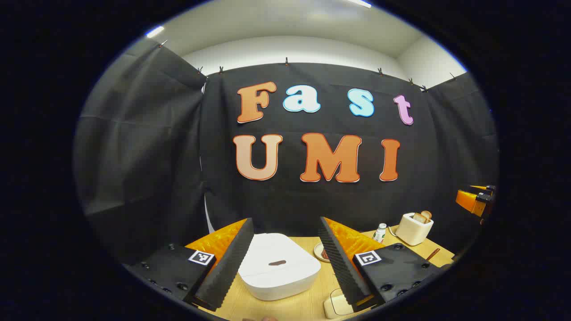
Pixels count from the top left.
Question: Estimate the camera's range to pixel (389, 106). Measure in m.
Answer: 0.781

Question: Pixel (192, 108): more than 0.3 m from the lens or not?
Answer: Yes.

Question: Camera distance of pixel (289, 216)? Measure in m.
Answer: 0.848

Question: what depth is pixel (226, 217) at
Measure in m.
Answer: 0.930

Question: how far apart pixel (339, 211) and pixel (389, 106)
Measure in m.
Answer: 0.945

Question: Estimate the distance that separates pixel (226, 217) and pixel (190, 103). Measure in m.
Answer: 1.014

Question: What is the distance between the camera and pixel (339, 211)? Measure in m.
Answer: 0.809

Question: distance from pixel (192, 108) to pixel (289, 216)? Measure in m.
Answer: 1.117

